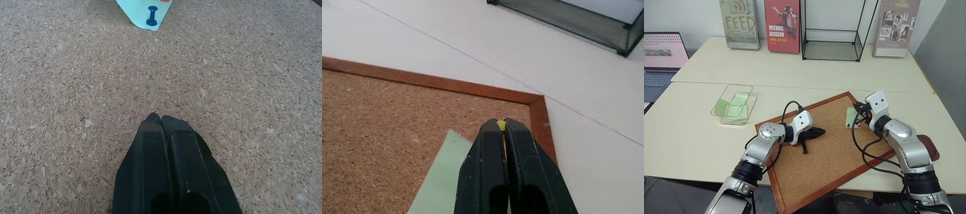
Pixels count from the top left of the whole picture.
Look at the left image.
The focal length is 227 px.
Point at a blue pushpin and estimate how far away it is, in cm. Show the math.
Position in the image: (152, 16)
Edges: (151, 26), (152, 6)
Size in the image = sqrt((152 - 151)^2 + (26 - 6)^2) = 20 px
True size: about 1.3 cm
Depth = focal length * true size / size in the image = 227 * 1.3 / 20 = 14.8 cm
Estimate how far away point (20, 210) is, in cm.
8.4
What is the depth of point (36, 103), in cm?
11.7
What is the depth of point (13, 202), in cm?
8.6
